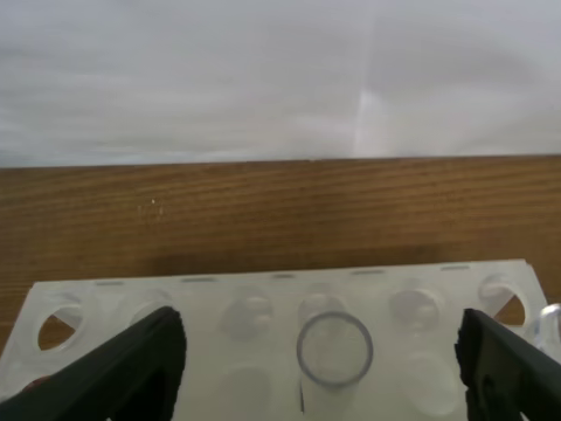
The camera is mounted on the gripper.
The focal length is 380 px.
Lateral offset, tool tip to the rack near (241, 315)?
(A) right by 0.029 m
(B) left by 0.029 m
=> B
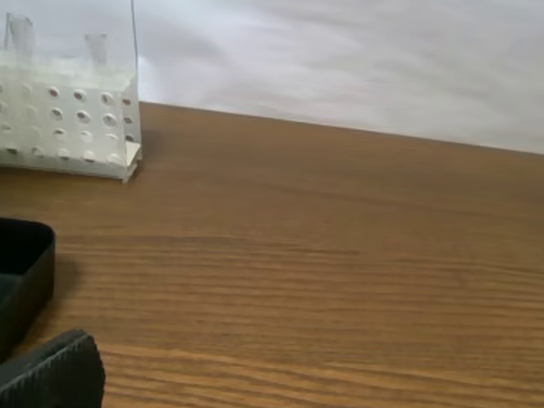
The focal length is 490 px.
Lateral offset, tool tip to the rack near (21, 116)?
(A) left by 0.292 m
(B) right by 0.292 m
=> A
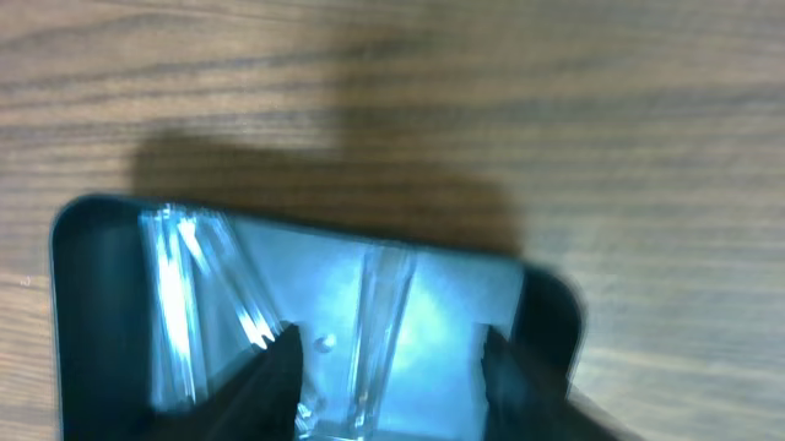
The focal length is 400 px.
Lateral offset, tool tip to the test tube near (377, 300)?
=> Left by 0.012 m.
